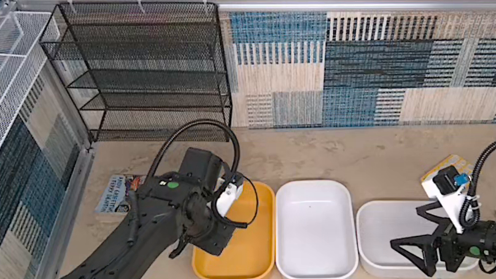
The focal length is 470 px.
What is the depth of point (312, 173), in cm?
115.4
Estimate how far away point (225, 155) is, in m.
1.19
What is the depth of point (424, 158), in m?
1.19
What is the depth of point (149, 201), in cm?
60.7
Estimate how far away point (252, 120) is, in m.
1.26
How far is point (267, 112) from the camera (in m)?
1.24
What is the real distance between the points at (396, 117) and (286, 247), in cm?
50.4
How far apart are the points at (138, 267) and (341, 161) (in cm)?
71.4
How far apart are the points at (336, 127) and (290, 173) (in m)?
0.22
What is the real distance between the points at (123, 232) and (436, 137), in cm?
90.5
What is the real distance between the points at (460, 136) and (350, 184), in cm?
36.2
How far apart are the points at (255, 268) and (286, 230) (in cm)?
12.0
